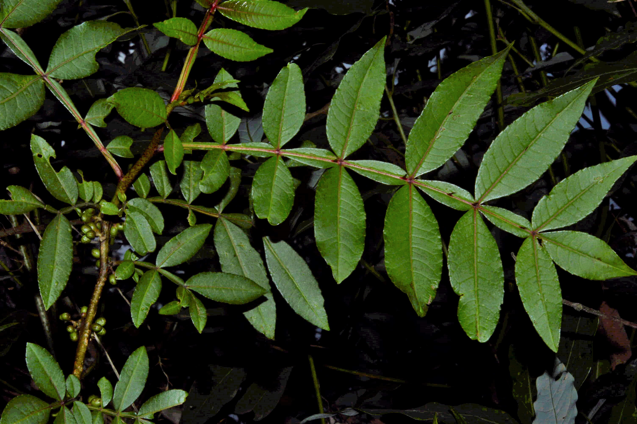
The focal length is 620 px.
Along the viewing direction, how far away is the green leaflet at (x=413, y=248)? Measure in m. Roughly is fine.
=> about 0.23 meters
How far is the point at (x=365, y=113) from where the picture was taken? Measure in m. Roughly is fine.
=> about 0.24 meters
how far away is the point at (x=366, y=94) from the camera in this shot
Measure in m. Roughly is fine.
=> about 0.24 meters
distance camera the point at (x=421, y=149)
Measure in m. Roughly is fine.
=> about 0.24 meters
Now find how far the green leaflet at (x=413, y=248) is from the point at (x=366, y=94). Measure in m. Roughly is fine.
=> about 0.06 meters
Estimate depth: the point at (x=541, y=305). Measure in m. Roughly is fine.
=> about 0.23 meters
Roughly how far is the point at (x=541, y=305) from the point at (x=365, y=113) in the actual scene? Measure in m. Roughly is fine.
=> about 0.10 meters
